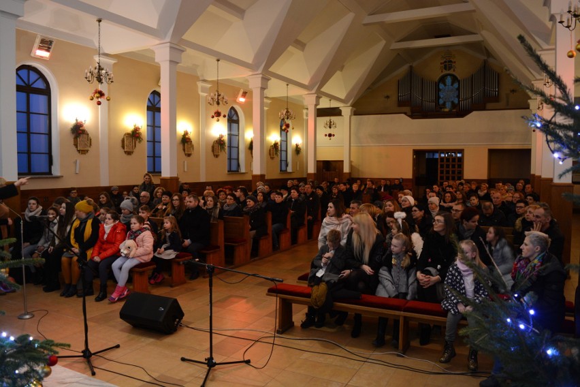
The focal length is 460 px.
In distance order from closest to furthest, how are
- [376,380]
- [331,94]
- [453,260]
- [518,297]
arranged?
[518,297] < [376,380] < [453,260] < [331,94]

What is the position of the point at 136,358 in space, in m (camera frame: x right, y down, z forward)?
(-1.50, 1.60, 4.45)

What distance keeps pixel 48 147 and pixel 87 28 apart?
3106 millimetres

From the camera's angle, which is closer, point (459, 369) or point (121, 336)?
point (459, 369)

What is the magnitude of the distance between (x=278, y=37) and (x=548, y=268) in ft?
35.1

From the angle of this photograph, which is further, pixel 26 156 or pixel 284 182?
pixel 284 182

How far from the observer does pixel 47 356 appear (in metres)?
2.28

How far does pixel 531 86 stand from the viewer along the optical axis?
1842 millimetres

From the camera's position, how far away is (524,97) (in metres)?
20.0

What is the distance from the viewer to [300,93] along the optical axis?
17.4 metres

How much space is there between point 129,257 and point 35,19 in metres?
7.18

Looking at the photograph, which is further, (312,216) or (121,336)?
(312,216)

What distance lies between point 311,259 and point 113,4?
722 centimetres

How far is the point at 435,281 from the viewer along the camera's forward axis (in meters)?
4.70

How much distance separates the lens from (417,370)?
4180 millimetres

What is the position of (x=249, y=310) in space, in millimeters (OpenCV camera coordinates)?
(-522, 1506, 5895)

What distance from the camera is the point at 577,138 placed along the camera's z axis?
5.62 ft

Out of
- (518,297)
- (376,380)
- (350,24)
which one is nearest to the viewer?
(518,297)

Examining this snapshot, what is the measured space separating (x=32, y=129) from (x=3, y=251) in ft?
32.7

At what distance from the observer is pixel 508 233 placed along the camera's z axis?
7.61 metres

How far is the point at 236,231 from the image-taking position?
8516 mm

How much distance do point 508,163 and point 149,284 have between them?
726 inches

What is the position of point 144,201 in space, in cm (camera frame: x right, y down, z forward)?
(-304, 16, 956)
